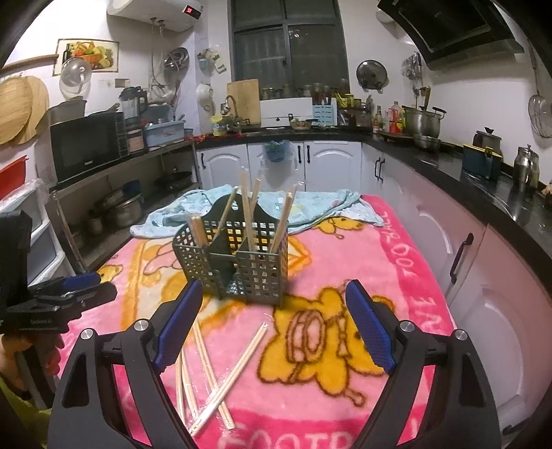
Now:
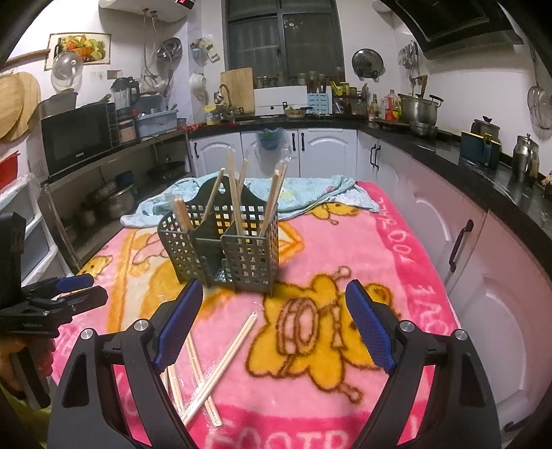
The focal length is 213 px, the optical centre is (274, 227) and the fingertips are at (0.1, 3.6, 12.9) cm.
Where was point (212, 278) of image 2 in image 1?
[223, 290]
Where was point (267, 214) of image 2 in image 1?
[280, 232]
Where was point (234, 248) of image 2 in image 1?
[247, 263]
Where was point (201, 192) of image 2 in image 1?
[215, 209]
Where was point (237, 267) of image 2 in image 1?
[249, 281]
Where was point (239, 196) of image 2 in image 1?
[252, 214]
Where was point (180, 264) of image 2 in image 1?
[193, 276]
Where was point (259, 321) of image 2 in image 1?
[269, 331]
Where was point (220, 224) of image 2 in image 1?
[232, 239]
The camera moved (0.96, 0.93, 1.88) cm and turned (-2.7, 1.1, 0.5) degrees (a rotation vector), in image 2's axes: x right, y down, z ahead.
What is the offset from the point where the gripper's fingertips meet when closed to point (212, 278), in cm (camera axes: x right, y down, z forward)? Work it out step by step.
Same point in image 1: (223, 290)
Lens distortion: small
With the camera's turn undone = (223, 290) rotated by (2.7, -1.1, -0.5) degrees = (220, 280)
Parallax in x = 220 - 212 = 8 px, too small to triangulate
Depth by eye ≈ 32.5 cm
Right of the camera ≈ -10.0 cm
Down from the camera ≈ 8.2 cm
Offset = (right, down, depth) - fingertips = (-10.0, 8.2, 32.5) - (0.1, 3.6, 12.9) = (-10.1, 4.6, 19.6) cm
Is that point where the fingertips would close? no
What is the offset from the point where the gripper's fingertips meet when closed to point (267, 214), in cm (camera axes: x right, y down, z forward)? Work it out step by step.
Same point in image 1: (280, 232)
Lens distortion: small
With the camera's turn undone = (280, 232) rotated by (2.7, -1.1, -0.5) degrees = (276, 222)
Parallax in x = 276 - 267 = 9 px, too small to triangulate
Depth by eye ≈ 24.5 cm
Right of the camera = (x - centre x) · depth / focal length = (267 - 274) · 24.5 / 213 = -0.8 cm
Down from the camera = (y - centre y) · depth / focal length = (214 - 227) · 24.5 / 213 = -1.5 cm
Offset = (right, down, depth) - fingertips = (-0.8, -1.5, 24.5) - (0.1, 3.6, 12.9) = (-0.9, -5.1, 11.6) cm
Is that point where the fingertips would close? no
